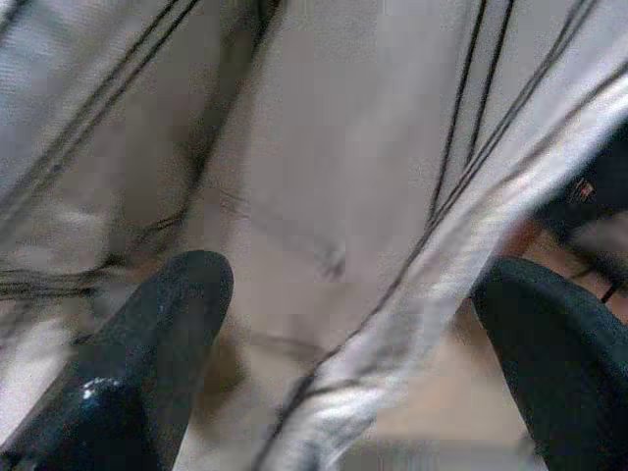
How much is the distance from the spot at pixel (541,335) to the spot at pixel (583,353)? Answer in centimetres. 1.1
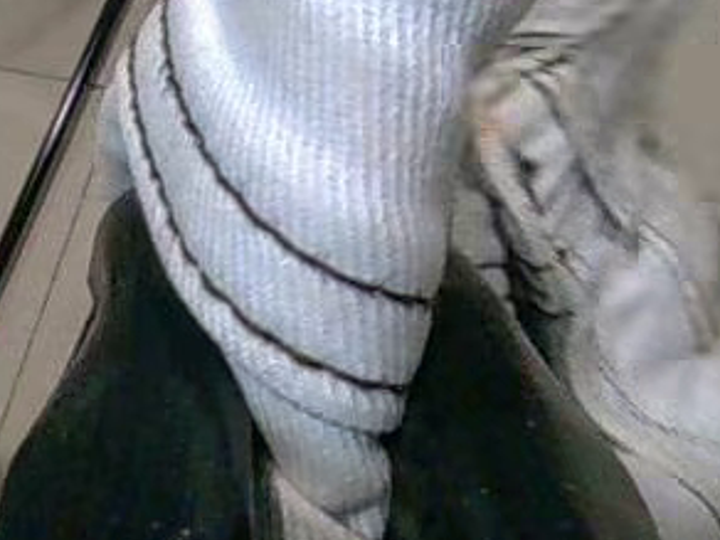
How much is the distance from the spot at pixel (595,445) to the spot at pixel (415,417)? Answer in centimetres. 1.1
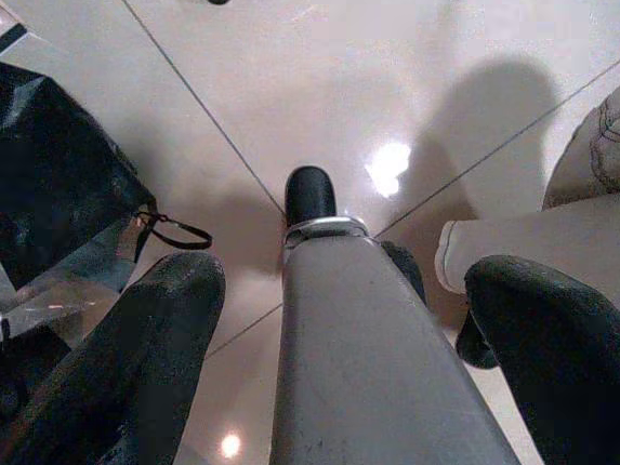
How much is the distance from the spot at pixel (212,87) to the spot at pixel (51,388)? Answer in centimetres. 58.6
